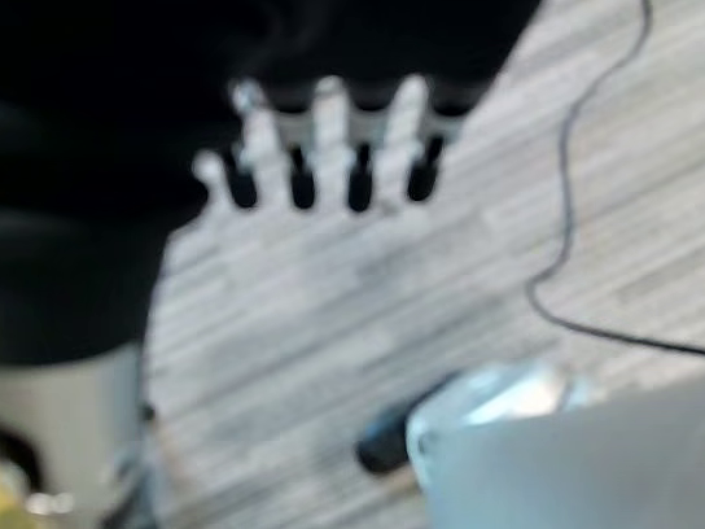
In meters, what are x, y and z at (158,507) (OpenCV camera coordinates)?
(-0.279, 0.350, 0.578)

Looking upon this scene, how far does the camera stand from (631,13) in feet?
2.200

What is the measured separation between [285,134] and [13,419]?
0.097 meters

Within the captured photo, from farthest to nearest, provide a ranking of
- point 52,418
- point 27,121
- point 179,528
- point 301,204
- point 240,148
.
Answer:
point 179,528 → point 301,204 → point 240,148 → point 52,418 → point 27,121

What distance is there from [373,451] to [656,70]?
0.702 meters

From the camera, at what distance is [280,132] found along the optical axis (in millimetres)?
128

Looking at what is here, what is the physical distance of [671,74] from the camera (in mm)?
634

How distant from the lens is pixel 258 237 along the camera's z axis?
666 millimetres

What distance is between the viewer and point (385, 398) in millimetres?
572

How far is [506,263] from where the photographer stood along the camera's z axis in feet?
1.960

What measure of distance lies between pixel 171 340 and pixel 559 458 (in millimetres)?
620

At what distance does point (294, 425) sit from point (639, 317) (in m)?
0.492

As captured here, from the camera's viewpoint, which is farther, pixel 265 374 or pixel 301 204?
pixel 265 374

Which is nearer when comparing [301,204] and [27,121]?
[27,121]

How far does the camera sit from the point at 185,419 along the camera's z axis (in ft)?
1.985

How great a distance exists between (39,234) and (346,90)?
0.074 meters

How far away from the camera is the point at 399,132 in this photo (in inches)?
26.86

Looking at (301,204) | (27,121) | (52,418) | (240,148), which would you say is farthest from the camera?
(301,204)

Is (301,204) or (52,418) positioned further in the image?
(301,204)

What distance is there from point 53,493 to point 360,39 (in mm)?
114

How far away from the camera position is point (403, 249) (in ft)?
2.053

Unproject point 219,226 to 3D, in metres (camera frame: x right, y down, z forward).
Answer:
(-0.223, -0.064, 0.682)

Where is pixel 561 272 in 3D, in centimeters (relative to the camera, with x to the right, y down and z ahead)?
(29.4, 1.2, 58.3)
